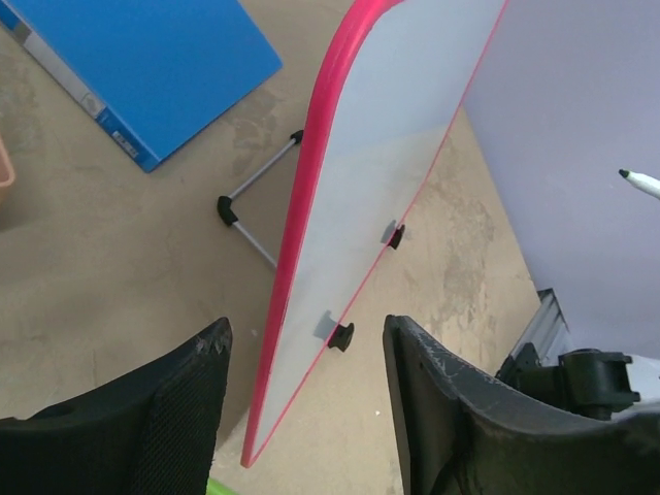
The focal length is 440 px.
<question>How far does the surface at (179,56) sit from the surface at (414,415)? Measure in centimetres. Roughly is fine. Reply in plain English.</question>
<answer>Straight line: 37 cm.</answer>
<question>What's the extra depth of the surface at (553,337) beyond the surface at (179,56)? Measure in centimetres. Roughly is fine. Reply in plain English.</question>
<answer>Depth difference is 44 cm.</answer>
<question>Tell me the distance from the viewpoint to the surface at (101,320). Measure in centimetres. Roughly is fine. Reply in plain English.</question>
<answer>The camera is 29 cm from the surface at (101,320).</answer>
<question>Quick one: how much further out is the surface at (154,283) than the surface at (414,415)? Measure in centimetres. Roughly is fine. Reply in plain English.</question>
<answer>Looks like 21 cm.</answer>
